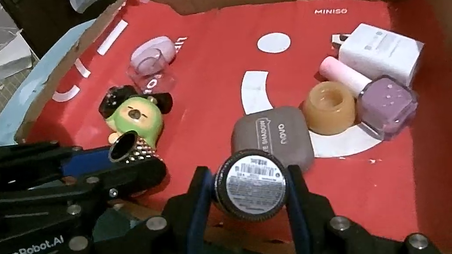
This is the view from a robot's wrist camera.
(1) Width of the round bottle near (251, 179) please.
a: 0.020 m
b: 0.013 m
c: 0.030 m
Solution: c
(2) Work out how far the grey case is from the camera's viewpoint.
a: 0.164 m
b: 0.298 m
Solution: a
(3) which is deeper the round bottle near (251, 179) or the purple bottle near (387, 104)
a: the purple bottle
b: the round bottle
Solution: a
